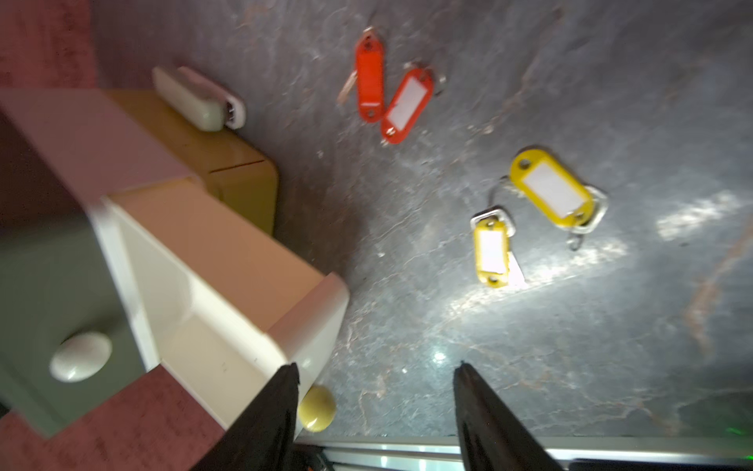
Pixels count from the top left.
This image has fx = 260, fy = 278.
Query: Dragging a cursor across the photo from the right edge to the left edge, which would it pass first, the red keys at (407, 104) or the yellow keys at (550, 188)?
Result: the yellow keys
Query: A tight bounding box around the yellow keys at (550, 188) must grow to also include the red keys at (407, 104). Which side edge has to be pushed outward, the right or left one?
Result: left
